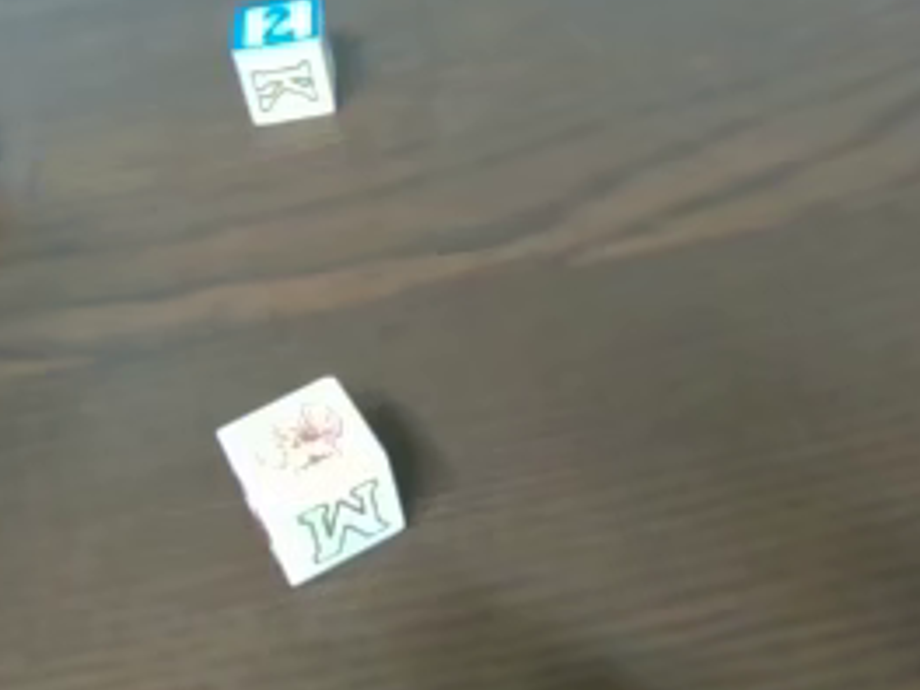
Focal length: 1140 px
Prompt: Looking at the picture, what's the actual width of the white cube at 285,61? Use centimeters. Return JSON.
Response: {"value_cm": 3.1}

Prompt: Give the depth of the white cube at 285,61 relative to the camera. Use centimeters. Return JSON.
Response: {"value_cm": 37.2}

